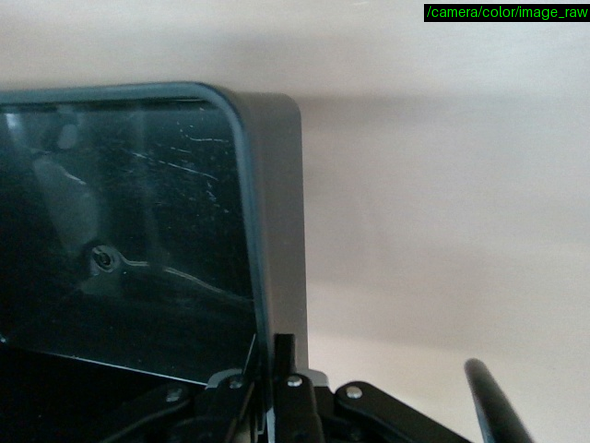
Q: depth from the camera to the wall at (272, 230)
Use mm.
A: 124
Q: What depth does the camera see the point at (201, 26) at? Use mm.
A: 300
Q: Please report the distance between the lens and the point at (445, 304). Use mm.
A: 368
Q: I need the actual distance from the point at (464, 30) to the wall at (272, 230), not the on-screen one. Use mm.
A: 239
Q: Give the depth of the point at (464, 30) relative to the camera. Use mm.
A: 260
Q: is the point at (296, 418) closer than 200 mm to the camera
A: Yes.
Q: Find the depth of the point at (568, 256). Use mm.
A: 317
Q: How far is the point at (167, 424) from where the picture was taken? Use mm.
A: 102
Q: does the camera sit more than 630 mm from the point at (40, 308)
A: No.
